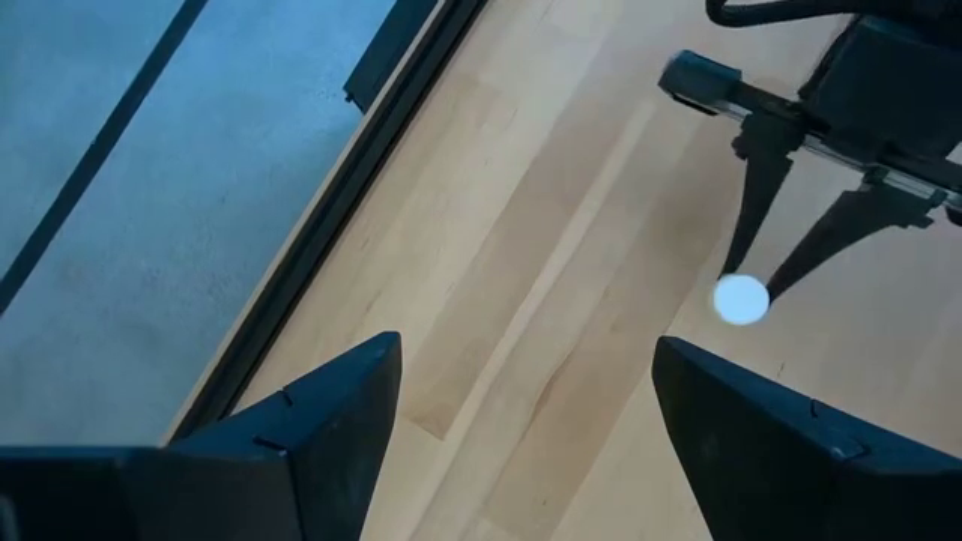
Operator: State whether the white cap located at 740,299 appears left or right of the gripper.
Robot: right
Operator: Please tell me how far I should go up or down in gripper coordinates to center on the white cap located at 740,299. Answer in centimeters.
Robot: down 4.5cm
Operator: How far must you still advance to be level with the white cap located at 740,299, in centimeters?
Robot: 14.2cm
